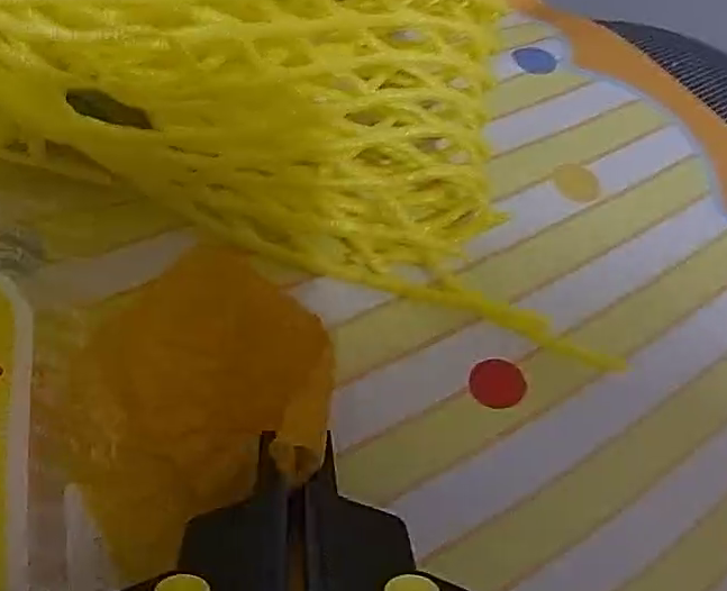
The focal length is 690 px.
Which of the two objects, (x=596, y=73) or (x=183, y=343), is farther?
(x=596, y=73)

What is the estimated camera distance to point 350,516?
0.09m

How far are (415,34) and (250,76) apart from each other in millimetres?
36

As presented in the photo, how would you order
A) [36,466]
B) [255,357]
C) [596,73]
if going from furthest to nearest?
[596,73]
[255,357]
[36,466]

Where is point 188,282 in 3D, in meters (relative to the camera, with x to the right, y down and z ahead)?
(-0.037, -0.003, 0.145)

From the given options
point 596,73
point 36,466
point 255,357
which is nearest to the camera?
point 36,466

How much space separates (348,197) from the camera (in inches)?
5.77

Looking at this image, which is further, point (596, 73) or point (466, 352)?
point (596, 73)

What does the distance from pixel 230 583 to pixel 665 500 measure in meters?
0.10

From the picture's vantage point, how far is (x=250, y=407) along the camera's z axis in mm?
125

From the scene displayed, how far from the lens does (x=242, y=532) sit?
0.09 metres

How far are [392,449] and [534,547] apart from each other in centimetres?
3.4

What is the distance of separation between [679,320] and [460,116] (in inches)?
2.90

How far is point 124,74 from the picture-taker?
0.371 ft

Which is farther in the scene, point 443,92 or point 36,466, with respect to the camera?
point 443,92

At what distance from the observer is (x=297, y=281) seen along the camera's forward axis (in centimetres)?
15.2

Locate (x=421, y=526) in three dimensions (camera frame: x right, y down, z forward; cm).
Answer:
(1.1, 4.3, 12.3)

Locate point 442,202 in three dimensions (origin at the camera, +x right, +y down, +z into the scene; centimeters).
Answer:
(1.8, -2.1, 15.6)

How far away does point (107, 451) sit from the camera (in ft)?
0.37

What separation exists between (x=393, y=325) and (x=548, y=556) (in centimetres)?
5.9

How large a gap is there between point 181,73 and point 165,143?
0.02 m

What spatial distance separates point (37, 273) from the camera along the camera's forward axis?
14.0 cm

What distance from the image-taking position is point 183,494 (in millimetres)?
112
